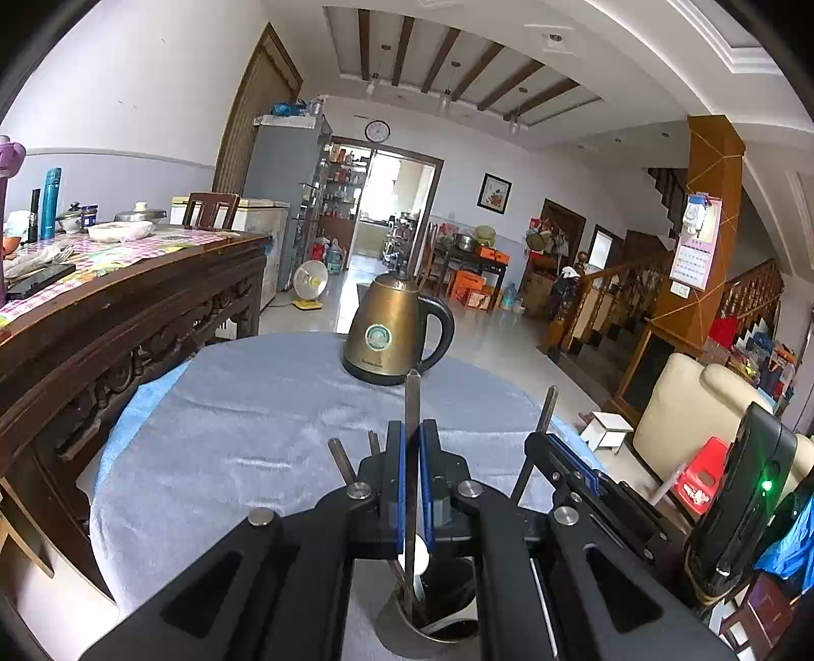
the brass electric kettle span across = 19.8 centimeters.
the grey cloth distance from viewpoint = 38.6 centimeters.
estimated 3D distance, the grey cloth @ (235, 439) to the dark carved wooden sideboard @ (171, 306) = 28.6 centimeters.
distance from camera to the dark carved wooden sideboard = 44.9 centimeters.
